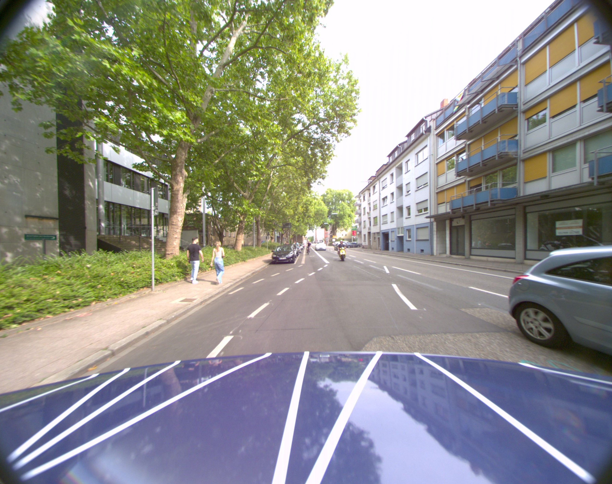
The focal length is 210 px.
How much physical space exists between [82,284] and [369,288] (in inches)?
325

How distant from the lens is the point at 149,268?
6553 millimetres

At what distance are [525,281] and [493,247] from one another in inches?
664

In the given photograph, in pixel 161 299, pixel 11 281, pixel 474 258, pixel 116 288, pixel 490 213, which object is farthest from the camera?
pixel 474 258

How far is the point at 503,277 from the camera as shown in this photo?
363 centimetres

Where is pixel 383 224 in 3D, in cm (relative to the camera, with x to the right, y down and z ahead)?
(1231, -319, 3456)

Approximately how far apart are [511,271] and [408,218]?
24.6 meters

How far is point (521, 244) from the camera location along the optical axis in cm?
1243

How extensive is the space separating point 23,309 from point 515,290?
837cm

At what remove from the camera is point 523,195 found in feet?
40.6

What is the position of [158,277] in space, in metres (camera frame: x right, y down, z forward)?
(-5.27, 1.15, 7.60)

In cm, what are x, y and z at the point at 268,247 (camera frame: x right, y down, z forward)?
(-612, 44, 3403)

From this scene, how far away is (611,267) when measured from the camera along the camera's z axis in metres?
2.39

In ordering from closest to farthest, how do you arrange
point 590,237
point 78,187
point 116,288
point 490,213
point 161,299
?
point 116,288 < point 161,299 < point 78,187 < point 490,213 < point 590,237

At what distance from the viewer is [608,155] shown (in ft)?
27.8

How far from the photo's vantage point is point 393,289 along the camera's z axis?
7.36 meters

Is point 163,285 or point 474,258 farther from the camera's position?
point 474,258

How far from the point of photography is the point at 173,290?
24.5ft

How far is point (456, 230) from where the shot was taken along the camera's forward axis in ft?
58.5

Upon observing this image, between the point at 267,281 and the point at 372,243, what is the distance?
34.3m

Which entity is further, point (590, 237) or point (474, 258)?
point (590, 237)

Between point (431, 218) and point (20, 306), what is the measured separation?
23183mm
